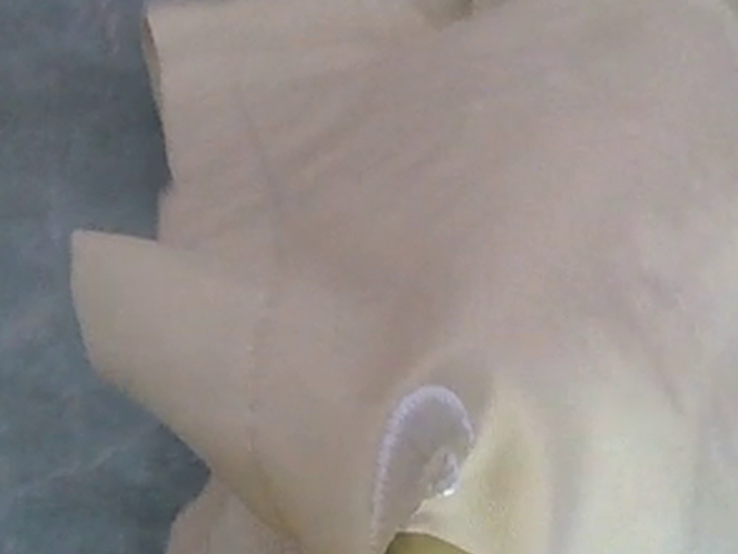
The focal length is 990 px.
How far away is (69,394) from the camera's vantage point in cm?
29.4

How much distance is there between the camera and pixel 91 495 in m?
0.29

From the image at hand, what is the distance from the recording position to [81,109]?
0.31 m

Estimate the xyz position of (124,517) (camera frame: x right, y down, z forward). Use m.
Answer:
(-0.072, 0.070, 0.290)

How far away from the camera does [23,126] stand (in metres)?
0.31

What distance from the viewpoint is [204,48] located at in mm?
311

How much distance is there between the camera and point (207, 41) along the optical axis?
31.3 cm

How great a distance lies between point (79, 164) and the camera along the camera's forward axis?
31.0 cm

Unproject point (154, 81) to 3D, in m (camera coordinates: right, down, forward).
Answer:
(-0.069, -0.063, 0.315)

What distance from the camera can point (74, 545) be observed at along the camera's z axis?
286 mm

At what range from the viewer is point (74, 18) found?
0.32 m

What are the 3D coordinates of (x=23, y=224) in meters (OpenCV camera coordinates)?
(-0.107, -0.016, 0.303)

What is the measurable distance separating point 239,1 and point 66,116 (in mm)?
68
